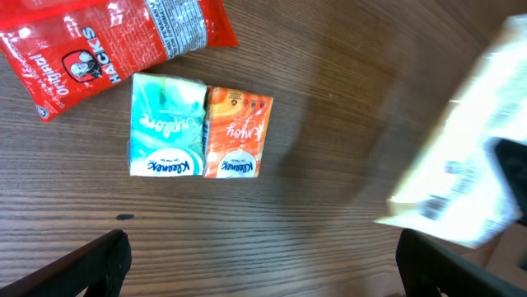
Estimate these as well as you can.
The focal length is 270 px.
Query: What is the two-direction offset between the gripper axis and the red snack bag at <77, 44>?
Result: 10.2 cm left / 6.0 cm up
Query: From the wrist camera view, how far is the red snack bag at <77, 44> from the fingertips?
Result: 14.7 cm
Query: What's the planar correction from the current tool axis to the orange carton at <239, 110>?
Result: 1.9 cm left / 0.6 cm up
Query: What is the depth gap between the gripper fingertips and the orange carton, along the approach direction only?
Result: 13.5 cm
